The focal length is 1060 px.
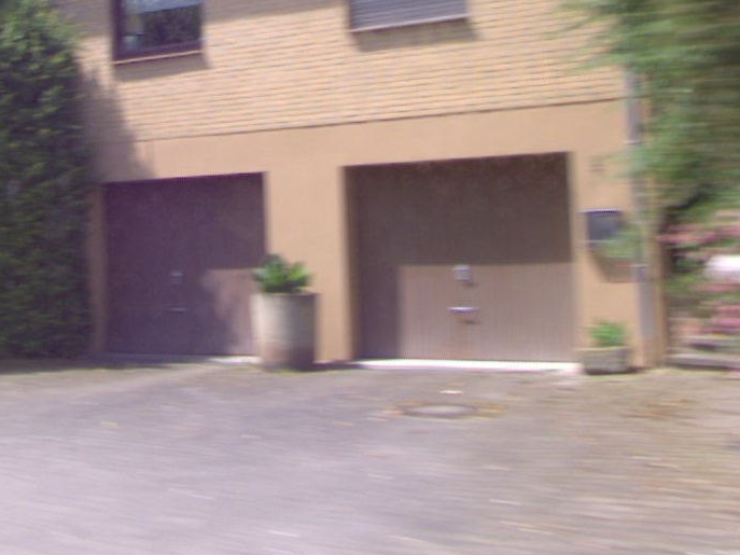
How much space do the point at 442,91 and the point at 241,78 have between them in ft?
7.91

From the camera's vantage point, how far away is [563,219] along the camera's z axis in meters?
11.7

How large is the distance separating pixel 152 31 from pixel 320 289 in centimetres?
505

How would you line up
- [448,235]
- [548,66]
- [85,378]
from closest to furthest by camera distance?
[85,378], [548,66], [448,235]

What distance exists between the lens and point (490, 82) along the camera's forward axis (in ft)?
37.7

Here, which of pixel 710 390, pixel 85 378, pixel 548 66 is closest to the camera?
pixel 710 390

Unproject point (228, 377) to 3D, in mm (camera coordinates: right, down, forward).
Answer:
(-1458, 994, 10883)

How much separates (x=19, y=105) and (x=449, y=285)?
5422 mm

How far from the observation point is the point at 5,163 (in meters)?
11.8

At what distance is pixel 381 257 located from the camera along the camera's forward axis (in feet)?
40.3

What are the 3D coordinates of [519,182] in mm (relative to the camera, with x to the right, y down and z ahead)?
(1553, -985, 11771)

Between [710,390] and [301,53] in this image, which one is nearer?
[710,390]

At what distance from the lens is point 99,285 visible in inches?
524

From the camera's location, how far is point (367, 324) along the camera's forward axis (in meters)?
12.4

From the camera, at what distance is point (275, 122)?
12.3 meters

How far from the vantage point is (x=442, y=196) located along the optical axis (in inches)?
474

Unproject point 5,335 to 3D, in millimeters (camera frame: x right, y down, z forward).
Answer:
(-4206, 675, 11856)

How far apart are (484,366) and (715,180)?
210 inches

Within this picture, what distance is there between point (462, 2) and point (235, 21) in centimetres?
268

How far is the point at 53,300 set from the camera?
12260 mm

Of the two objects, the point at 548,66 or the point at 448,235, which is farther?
the point at 448,235

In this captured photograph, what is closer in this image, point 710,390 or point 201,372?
point 710,390

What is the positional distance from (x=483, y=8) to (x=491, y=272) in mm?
2710
